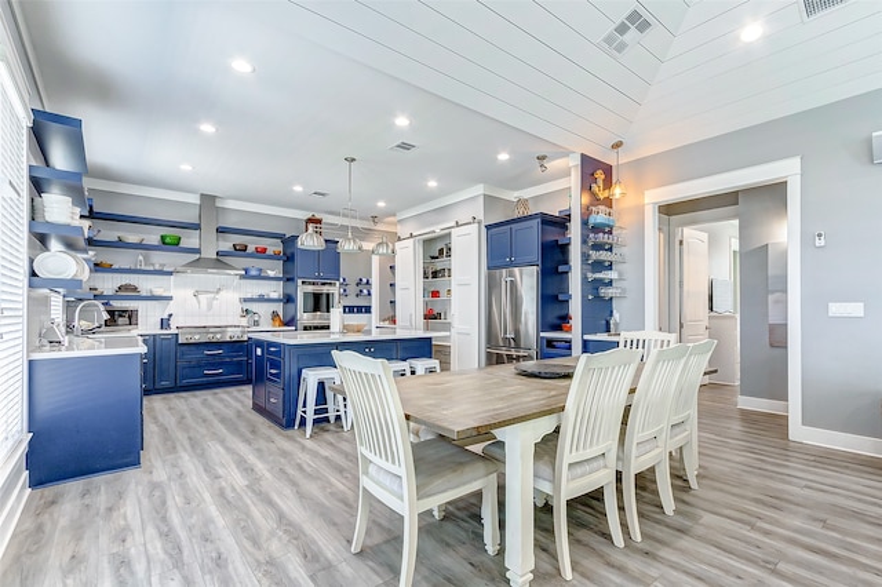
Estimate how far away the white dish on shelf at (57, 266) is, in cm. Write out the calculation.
Endpoints: (31, 264), (77, 265)
Real size ≈ 31.0 cm
Apparent size = √((77 - 31)² + (265 - 264)²) = 46 px
Focal length ≈ 430 px
Distance = focal length · real size / apparent size = 430 · 31.0 / 46 = 289.8 cm
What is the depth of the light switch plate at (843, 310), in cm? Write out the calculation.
Endpoints: (827, 310), (864, 310)
Real size ≈ 30.1 cm
Apparent size = 864 - 827 = 37 px
Distance = focal length · real size / apparent size = 430 · 30.1 / 37 = 349.8 cm
